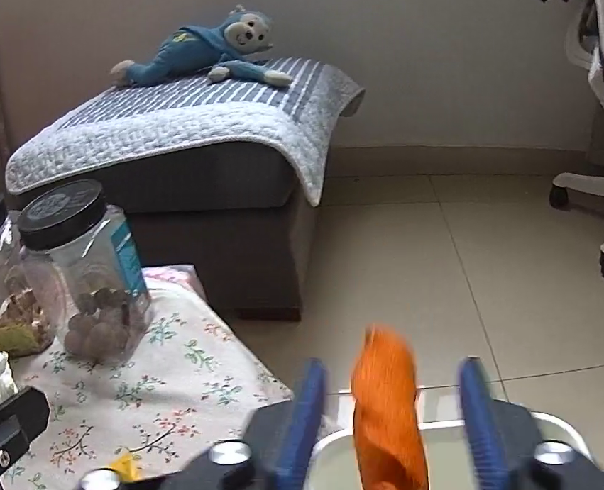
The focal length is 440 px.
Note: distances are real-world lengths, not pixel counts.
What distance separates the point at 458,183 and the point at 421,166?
0.119 m

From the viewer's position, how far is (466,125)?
117.4cm

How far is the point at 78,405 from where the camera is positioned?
370 millimetres

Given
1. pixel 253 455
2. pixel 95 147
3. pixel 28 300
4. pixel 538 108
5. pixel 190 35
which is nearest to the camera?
pixel 253 455

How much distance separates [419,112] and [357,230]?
41.2 centimetres

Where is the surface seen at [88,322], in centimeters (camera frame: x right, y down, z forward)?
(-21.1, 7.0, 38.6)

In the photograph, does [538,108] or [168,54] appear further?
[538,108]

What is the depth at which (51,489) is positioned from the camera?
292 millimetres

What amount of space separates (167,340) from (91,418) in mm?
115

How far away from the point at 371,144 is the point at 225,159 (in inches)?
28.47

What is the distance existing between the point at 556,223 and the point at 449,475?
0.870 metres

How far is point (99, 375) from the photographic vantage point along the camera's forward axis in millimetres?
393

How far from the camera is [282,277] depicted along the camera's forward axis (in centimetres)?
73.4

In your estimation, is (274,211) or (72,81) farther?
(72,81)

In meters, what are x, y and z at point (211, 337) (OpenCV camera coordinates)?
(-0.096, 0.095, 0.445)

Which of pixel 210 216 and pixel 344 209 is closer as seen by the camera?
pixel 210 216

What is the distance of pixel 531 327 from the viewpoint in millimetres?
718

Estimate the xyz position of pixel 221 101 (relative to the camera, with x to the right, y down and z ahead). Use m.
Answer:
(-0.132, -0.223, 0.659)

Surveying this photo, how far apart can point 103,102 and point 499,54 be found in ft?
3.281

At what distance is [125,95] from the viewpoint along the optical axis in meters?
0.837

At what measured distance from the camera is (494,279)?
84.1 cm

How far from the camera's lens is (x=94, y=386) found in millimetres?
386

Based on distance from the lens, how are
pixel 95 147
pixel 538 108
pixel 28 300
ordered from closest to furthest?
pixel 28 300, pixel 95 147, pixel 538 108
